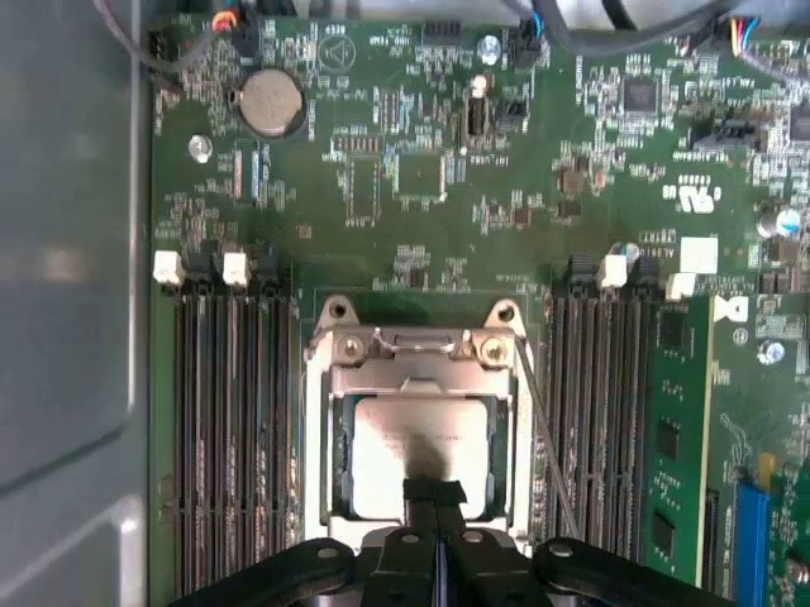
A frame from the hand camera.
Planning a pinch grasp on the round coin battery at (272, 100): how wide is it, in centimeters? About 2.2 cm across.
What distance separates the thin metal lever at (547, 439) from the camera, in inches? I'd say 6.8 in.
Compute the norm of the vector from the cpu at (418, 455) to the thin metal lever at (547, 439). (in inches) Close to 1.8 in.
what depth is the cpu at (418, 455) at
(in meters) About 0.165 m from the camera.
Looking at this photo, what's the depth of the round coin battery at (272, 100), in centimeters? Depth: 16.2 cm.
